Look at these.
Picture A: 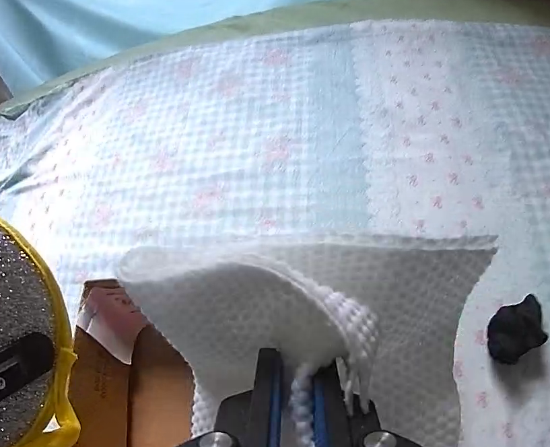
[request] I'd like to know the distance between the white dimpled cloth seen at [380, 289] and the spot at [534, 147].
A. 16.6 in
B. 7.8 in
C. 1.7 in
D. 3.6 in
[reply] A
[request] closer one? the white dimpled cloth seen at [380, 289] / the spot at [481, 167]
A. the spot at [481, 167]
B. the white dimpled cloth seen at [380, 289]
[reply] B
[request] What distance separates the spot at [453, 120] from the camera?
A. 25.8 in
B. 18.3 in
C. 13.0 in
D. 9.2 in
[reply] B
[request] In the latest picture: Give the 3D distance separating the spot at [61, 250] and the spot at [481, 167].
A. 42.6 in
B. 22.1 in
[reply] B
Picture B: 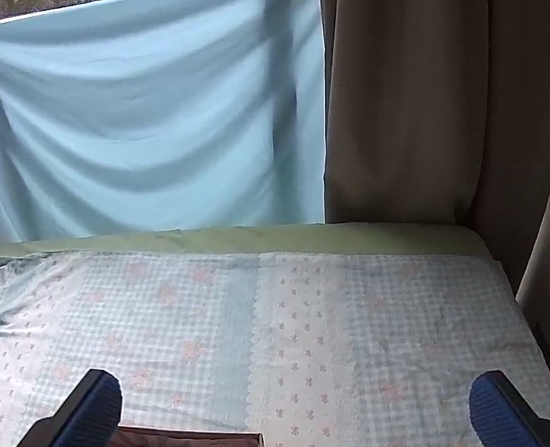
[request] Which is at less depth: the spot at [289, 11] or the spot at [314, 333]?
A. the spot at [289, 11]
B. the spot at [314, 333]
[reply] B
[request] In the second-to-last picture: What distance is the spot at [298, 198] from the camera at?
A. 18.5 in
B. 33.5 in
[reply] A
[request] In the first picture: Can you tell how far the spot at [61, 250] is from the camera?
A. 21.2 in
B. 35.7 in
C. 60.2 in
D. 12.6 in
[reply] A
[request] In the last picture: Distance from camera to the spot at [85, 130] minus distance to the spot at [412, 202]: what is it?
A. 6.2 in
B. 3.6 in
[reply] A
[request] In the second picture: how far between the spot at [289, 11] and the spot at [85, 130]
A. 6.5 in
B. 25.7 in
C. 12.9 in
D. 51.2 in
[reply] B
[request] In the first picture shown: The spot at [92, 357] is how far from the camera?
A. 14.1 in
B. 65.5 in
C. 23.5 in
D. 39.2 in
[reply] A
